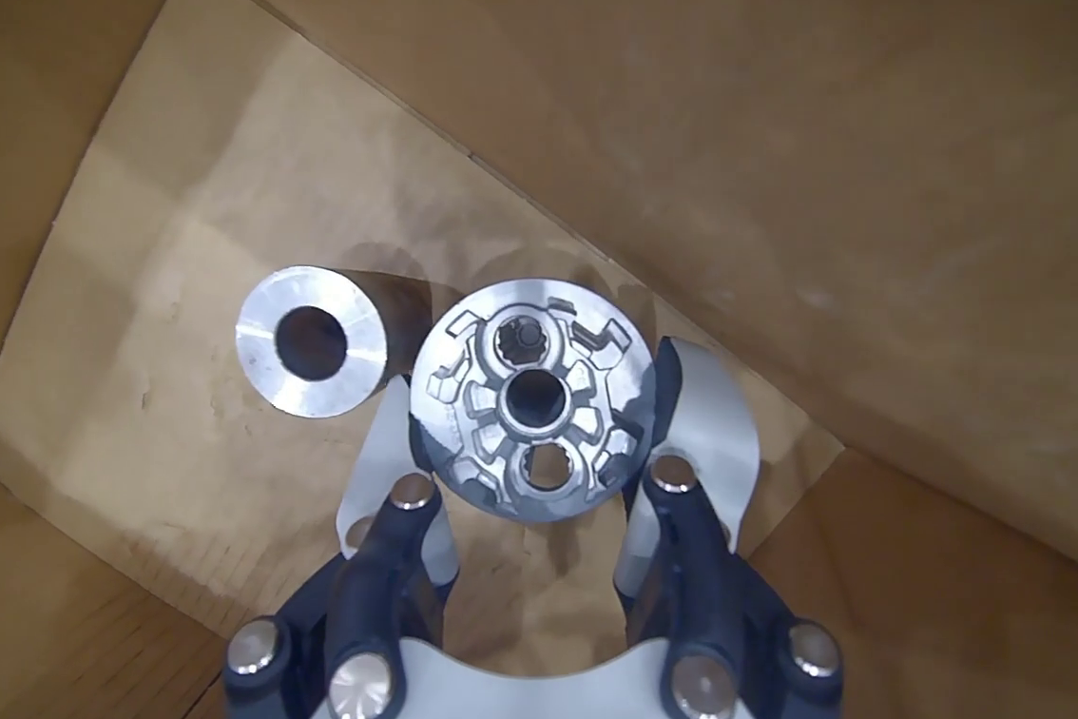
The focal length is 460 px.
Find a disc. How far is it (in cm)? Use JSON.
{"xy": [532, 387], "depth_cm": 10.3}
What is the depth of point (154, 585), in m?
0.180
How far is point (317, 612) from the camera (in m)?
0.073
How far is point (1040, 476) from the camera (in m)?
0.065
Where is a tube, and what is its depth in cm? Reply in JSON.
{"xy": [312, 341], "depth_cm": 12.3}
